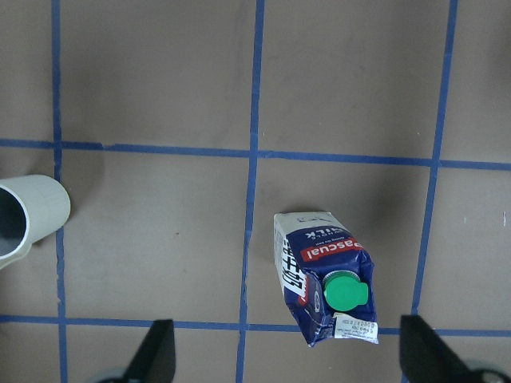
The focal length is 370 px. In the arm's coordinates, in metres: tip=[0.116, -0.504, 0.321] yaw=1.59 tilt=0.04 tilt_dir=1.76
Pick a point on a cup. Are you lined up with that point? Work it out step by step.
Cup: at (34, 201)
Going straight down, the gripper lands at: (258, 209)
Error right in the picture ≈ -0.244 m
Error up in the picture ≈ 0.026 m
Picture right, in the arm's axes = (cos(yaw), sin(yaw)) = (cos(1.59), sin(1.59)) = (-0.019, 1.000)
Picture up, in the arm's axes = (-sin(yaw), cos(yaw)) = (-1.000, -0.019)
Move = error right · picture right + error up · picture up = -0.244 · (-0.019, 1.000) + 0.026 · (-1.000, -0.019) = (-0.021, -0.244) m
New position = tip + move = (0.116, -0.504) + (-0.021, -0.244) = (0.095, -0.748) m
Length of the move = √((-0.021)² + (-0.244)²) = 0.245 m
Lined up (within 0.02 m)? 0.245 ≥ 0.02, so no
